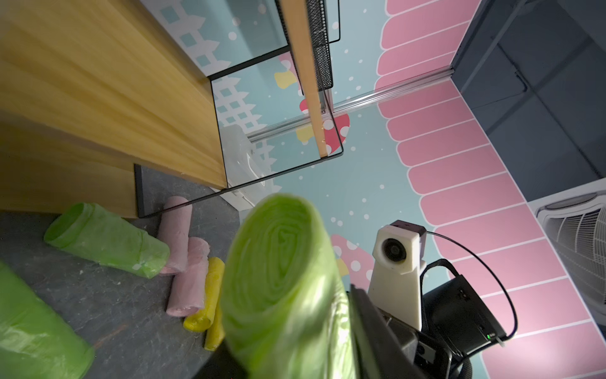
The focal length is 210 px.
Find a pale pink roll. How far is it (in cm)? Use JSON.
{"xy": [186, 302], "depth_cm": 36.8}
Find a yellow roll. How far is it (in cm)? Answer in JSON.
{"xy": [196, 322], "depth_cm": 39.8}
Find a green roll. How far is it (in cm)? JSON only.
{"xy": [89, 232], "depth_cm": 25.2}
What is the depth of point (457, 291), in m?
0.227
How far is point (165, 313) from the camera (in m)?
0.364
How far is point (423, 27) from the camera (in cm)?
67.5
